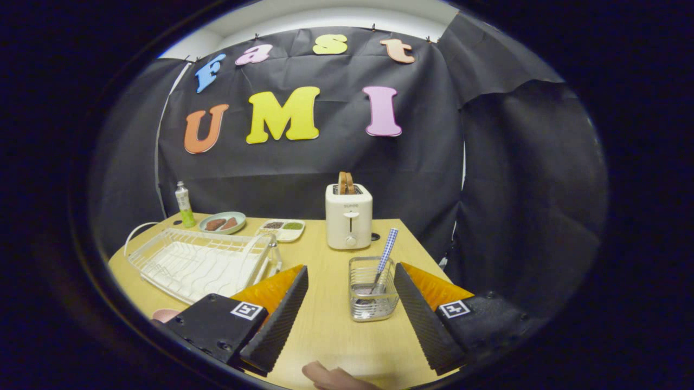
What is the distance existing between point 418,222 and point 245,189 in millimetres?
851

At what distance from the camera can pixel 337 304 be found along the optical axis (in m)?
0.276

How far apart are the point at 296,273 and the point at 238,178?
2.535ft

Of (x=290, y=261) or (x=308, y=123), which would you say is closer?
(x=290, y=261)

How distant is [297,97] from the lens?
64.0cm

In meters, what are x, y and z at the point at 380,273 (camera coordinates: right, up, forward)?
(0.047, -0.141, 0.263)

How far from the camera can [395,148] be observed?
73.2 centimetres

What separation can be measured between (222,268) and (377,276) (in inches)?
14.52

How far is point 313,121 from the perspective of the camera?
678 millimetres

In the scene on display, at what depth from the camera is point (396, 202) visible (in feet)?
2.577

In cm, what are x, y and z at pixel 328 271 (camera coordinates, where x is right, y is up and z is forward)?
(-5.6, -20.0, 38.4)

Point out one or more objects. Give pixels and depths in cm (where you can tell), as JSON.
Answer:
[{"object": "cream toaster", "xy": [348, 216], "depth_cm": 43.4}, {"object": "spoon", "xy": [386, 254], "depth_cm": 26.4}, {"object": "white wire dish rack", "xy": [200, 262]}, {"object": "white divided tray", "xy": [282, 229], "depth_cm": 57.2}, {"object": "wooden table", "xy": [325, 324], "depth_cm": 21.8}, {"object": "small clear basket", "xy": [371, 295]}]

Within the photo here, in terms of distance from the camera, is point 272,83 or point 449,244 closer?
point 272,83

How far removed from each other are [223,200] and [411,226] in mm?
958

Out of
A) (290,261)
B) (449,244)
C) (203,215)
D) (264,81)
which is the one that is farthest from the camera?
(449,244)

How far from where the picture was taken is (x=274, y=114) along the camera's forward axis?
0.647m

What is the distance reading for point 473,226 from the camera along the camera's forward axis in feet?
2.214

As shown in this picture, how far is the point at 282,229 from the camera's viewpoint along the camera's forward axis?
572 millimetres
